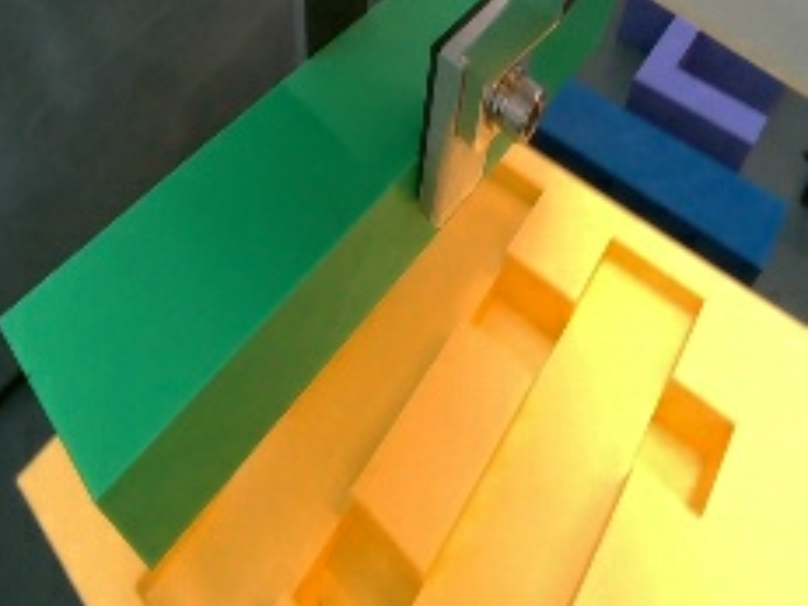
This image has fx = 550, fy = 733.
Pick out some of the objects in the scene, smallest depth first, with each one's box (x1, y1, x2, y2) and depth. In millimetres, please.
1. blue rectangular block: [532, 81, 784, 284], 266 mm
2. purple plastic block: [630, 18, 766, 168], 315 mm
3. purple plastic block: [682, 32, 784, 112], 350 mm

